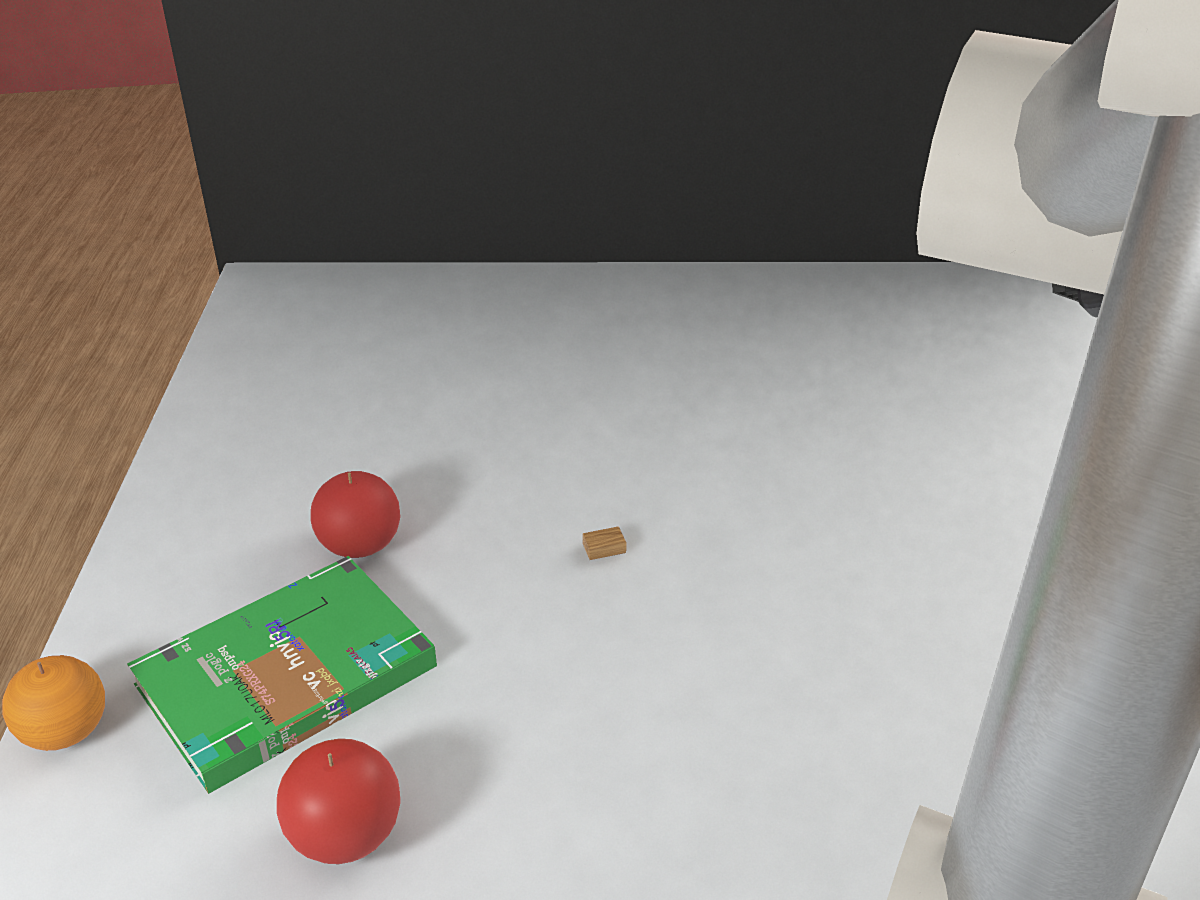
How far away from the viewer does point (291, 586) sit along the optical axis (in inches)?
40.76

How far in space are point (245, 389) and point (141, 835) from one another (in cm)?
54.6

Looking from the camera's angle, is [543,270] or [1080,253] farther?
[543,270]

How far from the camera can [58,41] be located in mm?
3950

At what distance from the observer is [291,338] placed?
138.0cm

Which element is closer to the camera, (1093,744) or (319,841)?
(1093,744)

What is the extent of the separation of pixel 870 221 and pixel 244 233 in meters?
0.747

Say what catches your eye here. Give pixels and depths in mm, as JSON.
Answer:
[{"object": "book", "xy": [280, 670], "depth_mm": 962}]

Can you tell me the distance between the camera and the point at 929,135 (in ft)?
4.655

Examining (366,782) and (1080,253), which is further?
(366,782)

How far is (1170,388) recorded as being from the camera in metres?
0.413

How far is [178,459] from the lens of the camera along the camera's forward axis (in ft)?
3.965

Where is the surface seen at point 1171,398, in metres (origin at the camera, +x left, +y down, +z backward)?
(-0.190, -0.017, -0.414)

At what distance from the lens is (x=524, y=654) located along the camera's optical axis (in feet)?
3.305

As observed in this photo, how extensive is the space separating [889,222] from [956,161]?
952 millimetres

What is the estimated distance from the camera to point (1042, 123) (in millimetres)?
517

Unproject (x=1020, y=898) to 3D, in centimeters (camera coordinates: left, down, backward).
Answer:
(-18.1, 19.3, -53.7)

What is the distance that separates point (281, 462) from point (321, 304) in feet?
0.965
